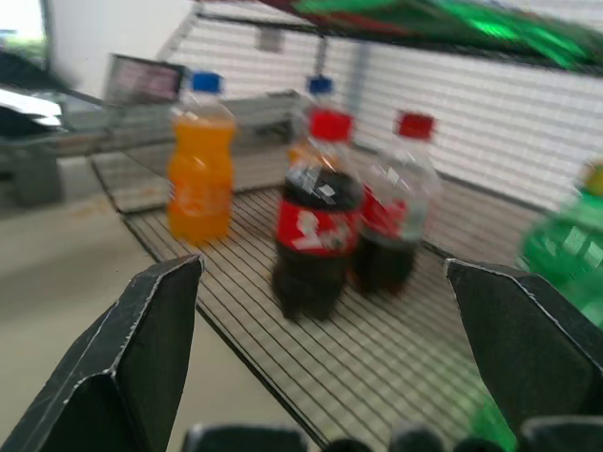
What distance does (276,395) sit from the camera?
236 mm

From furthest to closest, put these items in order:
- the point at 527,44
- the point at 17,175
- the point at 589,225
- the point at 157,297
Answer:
the point at 17,175 > the point at 589,225 > the point at 527,44 > the point at 157,297

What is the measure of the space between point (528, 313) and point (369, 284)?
0.885ft

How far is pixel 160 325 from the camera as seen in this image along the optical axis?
72 millimetres

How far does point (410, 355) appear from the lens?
0.924ft

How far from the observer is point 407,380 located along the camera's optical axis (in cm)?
26.1

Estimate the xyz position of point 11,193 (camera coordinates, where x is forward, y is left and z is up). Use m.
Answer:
(0.398, 0.311, 0.035)

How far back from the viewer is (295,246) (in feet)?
0.864

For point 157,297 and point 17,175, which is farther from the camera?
point 17,175

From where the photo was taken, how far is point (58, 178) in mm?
407

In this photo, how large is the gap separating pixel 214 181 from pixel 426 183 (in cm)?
18.4

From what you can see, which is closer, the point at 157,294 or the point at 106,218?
the point at 157,294

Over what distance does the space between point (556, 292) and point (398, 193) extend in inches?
8.86

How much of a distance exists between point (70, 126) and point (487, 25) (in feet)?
1.438

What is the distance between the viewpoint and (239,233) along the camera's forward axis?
40.4cm

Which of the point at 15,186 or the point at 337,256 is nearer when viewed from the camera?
the point at 337,256

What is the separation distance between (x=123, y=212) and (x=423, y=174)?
306 mm

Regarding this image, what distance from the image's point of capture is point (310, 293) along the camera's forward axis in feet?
0.934

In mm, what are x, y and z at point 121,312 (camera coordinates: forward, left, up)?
(66, 32, -15)

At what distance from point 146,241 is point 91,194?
0.130 m

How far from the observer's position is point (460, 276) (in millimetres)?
98

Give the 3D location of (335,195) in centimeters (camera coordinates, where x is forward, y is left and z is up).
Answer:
(25.0, -2.2, 2.0)

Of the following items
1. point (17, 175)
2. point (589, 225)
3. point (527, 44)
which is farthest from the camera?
point (17, 175)
